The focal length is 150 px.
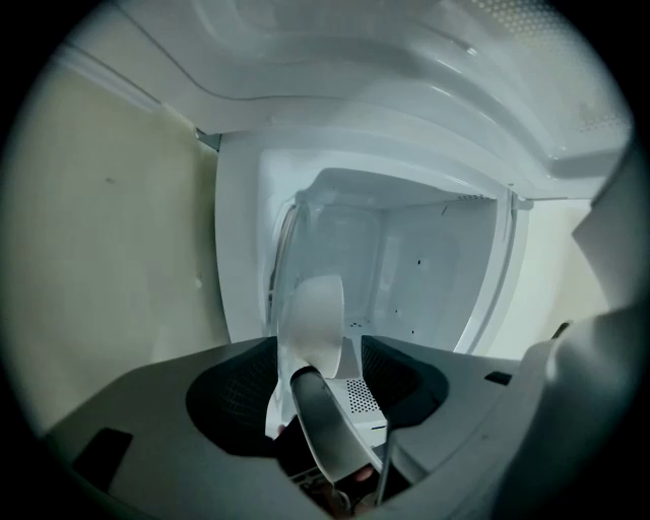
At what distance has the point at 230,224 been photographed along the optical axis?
0.079 meters

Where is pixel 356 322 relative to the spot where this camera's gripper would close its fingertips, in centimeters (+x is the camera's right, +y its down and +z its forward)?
(7.5, 10.6, 25.7)

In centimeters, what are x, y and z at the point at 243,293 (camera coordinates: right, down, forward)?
(-5.2, 2.1, 9.0)

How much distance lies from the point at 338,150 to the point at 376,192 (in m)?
0.177

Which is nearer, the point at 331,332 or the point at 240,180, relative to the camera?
the point at 240,180

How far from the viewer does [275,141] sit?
0.222 feet

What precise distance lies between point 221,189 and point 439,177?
13.6 centimetres

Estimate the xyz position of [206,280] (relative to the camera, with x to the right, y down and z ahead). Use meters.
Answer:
(-0.086, 0.015, 0.096)

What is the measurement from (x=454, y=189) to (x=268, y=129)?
133 millimetres

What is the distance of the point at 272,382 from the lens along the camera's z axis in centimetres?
8.4

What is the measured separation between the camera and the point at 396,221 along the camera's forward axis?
0.888 feet

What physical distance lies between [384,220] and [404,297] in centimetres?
16.4

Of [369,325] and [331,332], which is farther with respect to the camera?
[369,325]

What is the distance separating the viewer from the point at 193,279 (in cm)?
8.4

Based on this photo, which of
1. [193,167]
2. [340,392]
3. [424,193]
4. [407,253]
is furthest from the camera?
[407,253]

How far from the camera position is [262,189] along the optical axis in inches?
3.23

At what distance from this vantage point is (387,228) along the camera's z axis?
306 mm

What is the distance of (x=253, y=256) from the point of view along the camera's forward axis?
86mm

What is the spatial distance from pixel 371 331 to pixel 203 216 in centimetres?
37.4

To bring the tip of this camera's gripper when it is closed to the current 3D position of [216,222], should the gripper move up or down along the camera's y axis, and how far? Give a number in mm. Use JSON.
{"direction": "up", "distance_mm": 75}

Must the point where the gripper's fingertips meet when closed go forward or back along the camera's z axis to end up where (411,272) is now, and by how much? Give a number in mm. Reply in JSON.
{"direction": "forward", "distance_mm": 126}

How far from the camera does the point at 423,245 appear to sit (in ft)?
0.659

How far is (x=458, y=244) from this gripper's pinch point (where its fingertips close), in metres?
0.145

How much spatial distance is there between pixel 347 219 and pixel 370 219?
0.051 metres

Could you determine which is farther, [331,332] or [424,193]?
[424,193]

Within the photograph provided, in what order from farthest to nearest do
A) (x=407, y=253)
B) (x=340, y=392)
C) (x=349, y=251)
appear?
(x=349, y=251) > (x=407, y=253) > (x=340, y=392)

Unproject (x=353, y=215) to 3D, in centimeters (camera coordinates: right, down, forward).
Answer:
(6.6, -9.7, 32.7)
